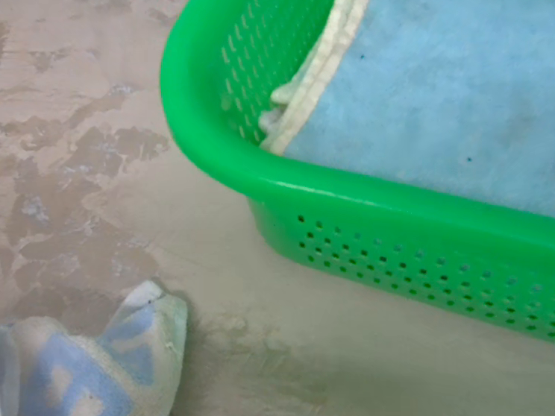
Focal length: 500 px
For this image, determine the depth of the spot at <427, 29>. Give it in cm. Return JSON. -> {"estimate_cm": 27.3}
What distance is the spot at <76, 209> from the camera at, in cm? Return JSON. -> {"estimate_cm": 28.1}
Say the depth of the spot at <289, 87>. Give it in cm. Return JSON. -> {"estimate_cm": 27.3}
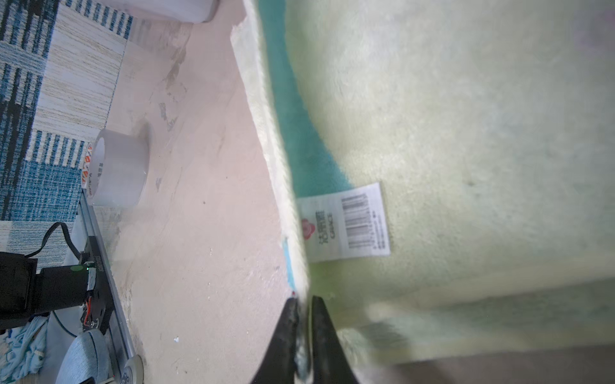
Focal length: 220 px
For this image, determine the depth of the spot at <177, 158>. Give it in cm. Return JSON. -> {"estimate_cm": 24.7}
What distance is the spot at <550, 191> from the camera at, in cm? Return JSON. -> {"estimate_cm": 7.0}
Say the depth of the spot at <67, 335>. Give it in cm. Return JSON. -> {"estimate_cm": 45.1}
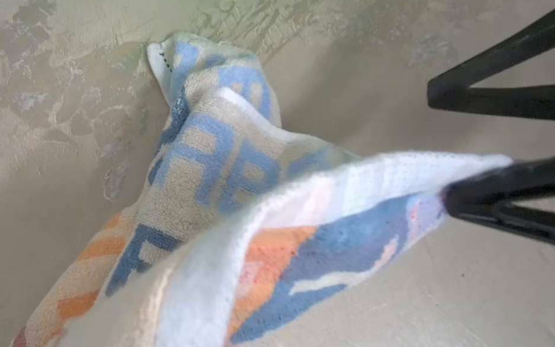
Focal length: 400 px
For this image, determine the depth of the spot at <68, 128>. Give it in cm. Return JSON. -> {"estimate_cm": 25.6}
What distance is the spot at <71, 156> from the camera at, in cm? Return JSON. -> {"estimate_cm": 25.1}
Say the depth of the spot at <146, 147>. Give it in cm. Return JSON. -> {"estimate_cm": 26.5}
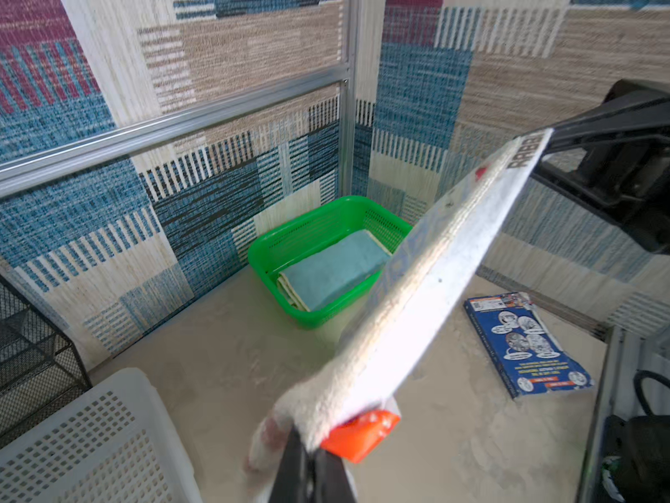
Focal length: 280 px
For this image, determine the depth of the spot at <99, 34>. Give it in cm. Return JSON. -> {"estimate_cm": 34.8}
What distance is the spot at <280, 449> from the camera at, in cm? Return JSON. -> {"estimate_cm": 8.7}
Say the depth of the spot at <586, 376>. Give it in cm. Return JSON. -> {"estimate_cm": 54.1}
